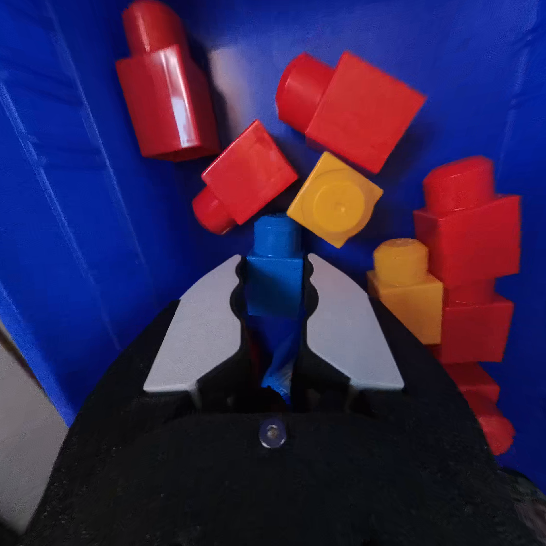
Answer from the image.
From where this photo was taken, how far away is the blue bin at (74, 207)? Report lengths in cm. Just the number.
8.7
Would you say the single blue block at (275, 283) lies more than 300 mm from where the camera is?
nope
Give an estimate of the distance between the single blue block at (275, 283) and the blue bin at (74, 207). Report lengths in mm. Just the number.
92
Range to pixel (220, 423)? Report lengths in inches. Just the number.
2.0
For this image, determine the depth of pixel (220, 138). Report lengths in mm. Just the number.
136
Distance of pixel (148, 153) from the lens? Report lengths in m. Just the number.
0.113
